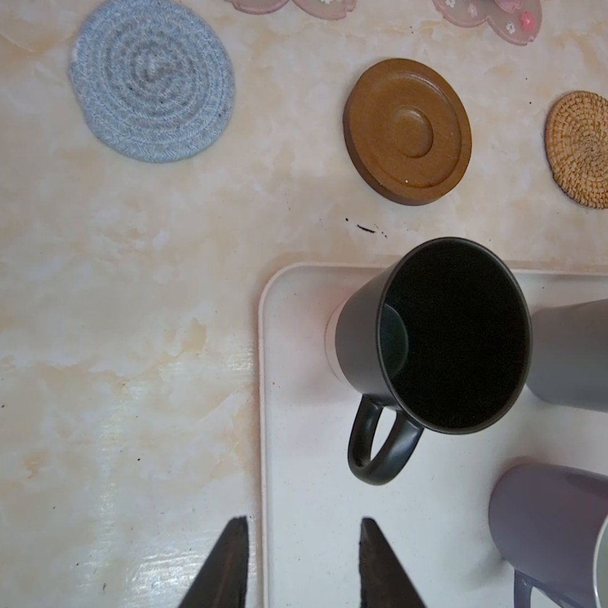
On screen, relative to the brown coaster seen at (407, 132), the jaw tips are lower.
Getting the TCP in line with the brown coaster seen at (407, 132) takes 0.089m to the right and 0.084m up.
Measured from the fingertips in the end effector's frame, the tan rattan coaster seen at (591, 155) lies 0.277m to the right, 0.065m up and 0.313m forward.
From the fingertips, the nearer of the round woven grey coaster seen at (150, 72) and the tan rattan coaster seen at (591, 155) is the round woven grey coaster.
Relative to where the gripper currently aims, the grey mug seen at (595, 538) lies 0.169m to the right and 0.109m down.
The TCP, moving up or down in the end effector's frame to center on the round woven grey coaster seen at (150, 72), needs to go 0.118m up.
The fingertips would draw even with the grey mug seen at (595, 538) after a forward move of 0.074m.
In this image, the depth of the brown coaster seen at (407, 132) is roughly 0.298m.
